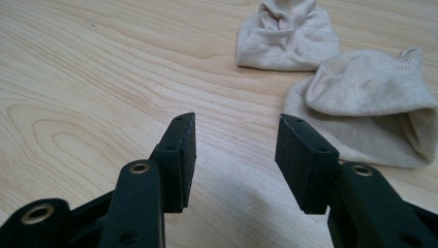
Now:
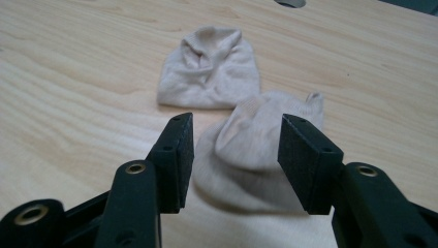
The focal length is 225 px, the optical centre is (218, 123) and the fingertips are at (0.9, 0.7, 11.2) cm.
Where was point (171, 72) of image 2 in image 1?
[253, 34]
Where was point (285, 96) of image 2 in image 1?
[375, 53]
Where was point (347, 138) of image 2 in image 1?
out of view
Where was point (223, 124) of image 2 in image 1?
[309, 81]
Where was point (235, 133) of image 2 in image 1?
[323, 89]
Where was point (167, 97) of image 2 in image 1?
[248, 58]
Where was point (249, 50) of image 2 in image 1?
[325, 15]
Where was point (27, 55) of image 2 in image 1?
[115, 28]
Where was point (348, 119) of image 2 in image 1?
out of view
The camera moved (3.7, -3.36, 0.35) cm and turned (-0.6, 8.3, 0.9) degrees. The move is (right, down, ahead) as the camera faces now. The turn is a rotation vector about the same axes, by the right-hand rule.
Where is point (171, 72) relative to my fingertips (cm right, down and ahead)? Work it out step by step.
Match in image 1: (253, 34)
Lens distortion: small
With the camera's turn undone = (253, 34) rotated by (0.6, -8.3, -0.9) degrees = (219, 32)
Parallax in x = 219 - 171 = 48 px
Pixels from centre = 219 - 218 = 1 px
Depth = (focal length * move right - pixels from centre * move ahead) / parallax = (225 * 3.7 - 1 * 0.35) / 48 = (832.5 - 0.35) / 48 = 832.15 / 48 = 17.3 cm
Right of the camera = (x - centre x) * depth / focal length = (171 - 218) * 17.3 / 225 = -3.6 cm
Down from the camera = (y - centre y) * depth / focal length = (72 - 123) * 17.3 / 225 = -3.9 cm
Offset = (right, down, depth) - fingertips = (-3.6, -3.9, 17.3) - (0.9, 0.7, 11.2) = (-4.5, -4.6, 6.1) cm
Would the fingertips close on that exact spot? no
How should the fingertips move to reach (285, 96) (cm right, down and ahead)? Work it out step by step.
Match in image 1: (375, 53)
Lens distortion: small
With the camera's turn undone = (375, 53) rotated by (0.6, -8.3, -0.9) degrees = (330, 54)
Parallax in x = 330 - 285 = 45 px
Pixels from centre = 330 - 218 = 112 px
Depth = (focal length * move right - pixels from centre * move ahead) / parallax = (225 * 3.7 - 112 * 0.35) / 45 = (832.5 - 39.2) / 45 = 793.3 / 45 = 17.6 cm
Right of the camera = (x - centre x) * depth / focal length = (285 - 218) * 17.6 / 225 = 5.2 cm
Down from the camera = (y - centre y) * depth / focal length = (96 - 123) * 17.6 / 225 = -2.1 cm
Offset = (right, down, depth) - fingertips = (5.2, -2.1, 17.6) - (0.9, 0.7, 11.2) = (4.3, -2.8, 6.4) cm
Would the fingertips close on that exact spot? no
